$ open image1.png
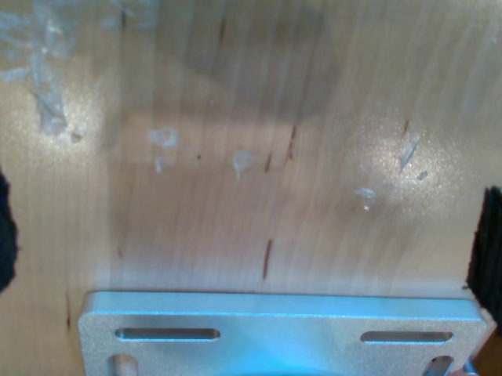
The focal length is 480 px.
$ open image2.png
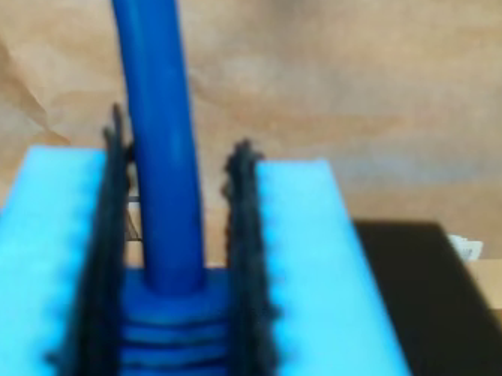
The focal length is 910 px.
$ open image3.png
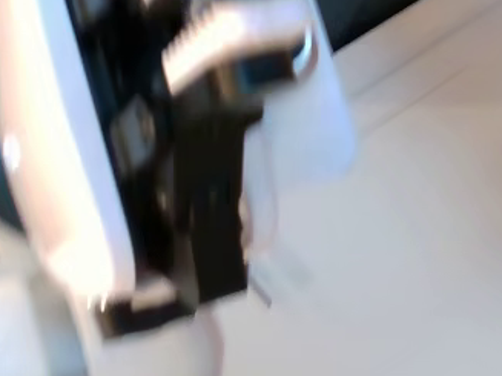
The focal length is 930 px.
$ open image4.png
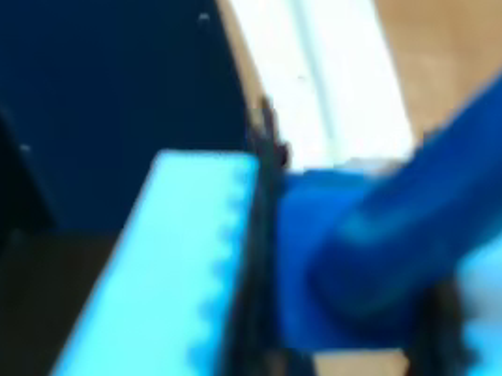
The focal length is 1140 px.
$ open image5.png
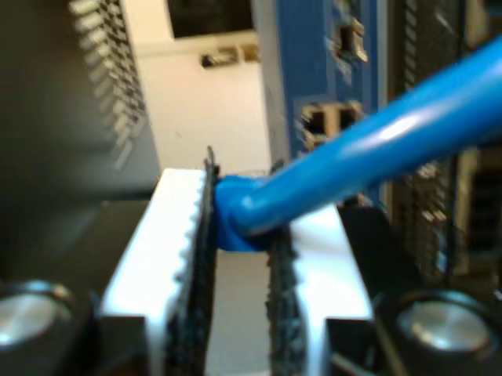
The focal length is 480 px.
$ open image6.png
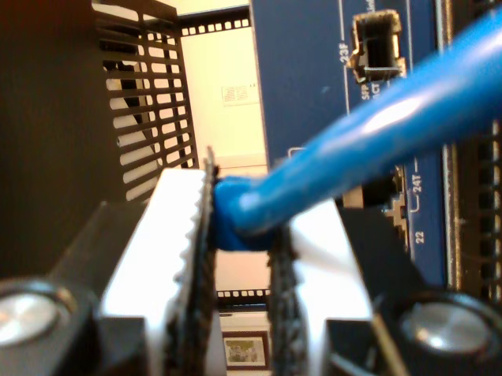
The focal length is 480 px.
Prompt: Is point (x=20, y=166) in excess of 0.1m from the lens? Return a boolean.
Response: true

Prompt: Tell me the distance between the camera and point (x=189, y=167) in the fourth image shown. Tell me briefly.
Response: Approximately 0.106m.

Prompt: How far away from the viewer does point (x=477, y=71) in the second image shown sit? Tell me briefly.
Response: Close to 0.449m.

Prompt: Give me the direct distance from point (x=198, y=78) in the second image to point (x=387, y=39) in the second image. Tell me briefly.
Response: roughly 0.095m

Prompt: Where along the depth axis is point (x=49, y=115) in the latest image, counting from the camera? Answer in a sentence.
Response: It's about 0.286m away.

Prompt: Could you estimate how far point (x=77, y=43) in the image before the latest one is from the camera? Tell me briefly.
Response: Roughly 0.386m.

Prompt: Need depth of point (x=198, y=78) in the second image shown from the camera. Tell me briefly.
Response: Maybe 0.460m.

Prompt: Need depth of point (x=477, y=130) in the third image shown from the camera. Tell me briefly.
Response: 1.672m.

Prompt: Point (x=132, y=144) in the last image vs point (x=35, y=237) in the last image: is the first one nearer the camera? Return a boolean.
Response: false

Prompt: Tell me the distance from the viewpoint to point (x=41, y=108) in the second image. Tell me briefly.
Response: Roughly 0.474m.

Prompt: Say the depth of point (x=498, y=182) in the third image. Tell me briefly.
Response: 1.624m.

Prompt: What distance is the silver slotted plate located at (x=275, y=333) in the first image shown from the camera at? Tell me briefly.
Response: 0.138m or so.

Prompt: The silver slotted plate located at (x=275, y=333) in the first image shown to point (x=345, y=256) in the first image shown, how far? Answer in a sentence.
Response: The distance is about 0.032m.

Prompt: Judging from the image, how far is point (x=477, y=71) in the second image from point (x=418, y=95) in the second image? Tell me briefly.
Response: Roughly 0.030m in a straight line.

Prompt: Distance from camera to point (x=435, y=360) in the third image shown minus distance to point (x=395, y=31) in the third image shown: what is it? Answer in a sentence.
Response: I'd say -0.291m.

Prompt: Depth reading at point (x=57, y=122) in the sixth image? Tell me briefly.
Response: Roughly 0.293m.

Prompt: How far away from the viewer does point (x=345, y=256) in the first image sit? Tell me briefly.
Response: About 0.128m.

